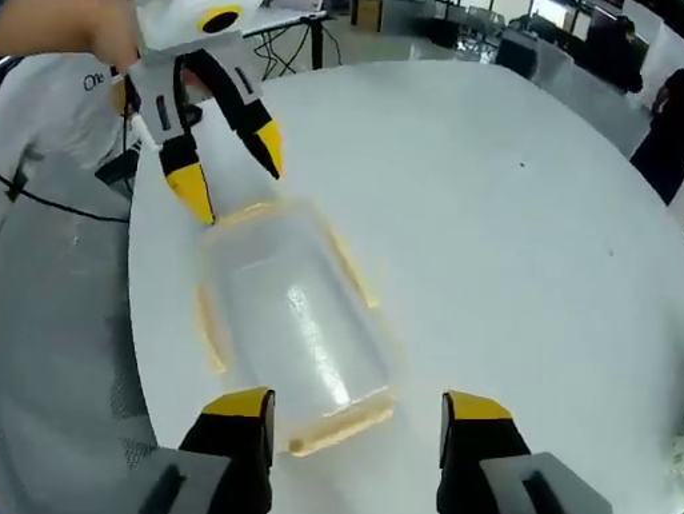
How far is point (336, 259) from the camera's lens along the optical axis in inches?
11.04

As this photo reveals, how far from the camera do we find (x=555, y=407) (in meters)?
0.184

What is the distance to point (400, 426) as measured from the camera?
0.193 meters

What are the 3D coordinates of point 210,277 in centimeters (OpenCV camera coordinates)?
(-13.8, 2.1, 27.0)

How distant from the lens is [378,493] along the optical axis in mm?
161

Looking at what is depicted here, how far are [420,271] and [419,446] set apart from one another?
16.5cm

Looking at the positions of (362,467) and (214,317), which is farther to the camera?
(214,317)

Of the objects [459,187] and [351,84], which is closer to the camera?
[459,187]

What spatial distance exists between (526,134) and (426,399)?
0.540m

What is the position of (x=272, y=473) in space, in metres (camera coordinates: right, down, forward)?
(-0.057, 0.172, 0.170)

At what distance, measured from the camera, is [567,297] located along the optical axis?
0.250 m

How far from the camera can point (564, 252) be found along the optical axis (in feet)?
0.931

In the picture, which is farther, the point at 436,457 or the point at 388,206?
the point at 388,206

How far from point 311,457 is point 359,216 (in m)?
0.245

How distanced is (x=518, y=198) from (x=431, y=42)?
15.831 ft

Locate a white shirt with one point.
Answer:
(58, 114)

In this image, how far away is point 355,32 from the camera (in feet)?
11.545

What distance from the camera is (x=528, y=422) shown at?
0.181 metres
